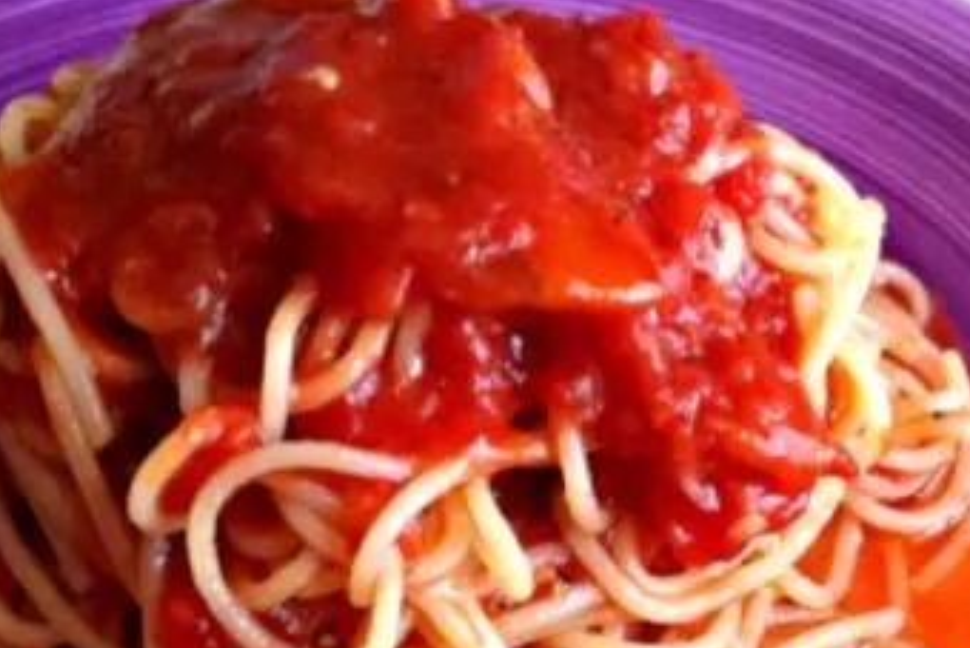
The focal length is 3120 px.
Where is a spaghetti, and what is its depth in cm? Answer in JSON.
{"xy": [397, 469], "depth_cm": 37.7}
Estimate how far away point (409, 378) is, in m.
0.378
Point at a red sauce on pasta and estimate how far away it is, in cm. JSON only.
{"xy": [457, 229], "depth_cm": 36.4}
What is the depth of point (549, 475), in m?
0.393
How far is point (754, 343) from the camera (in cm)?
39.3
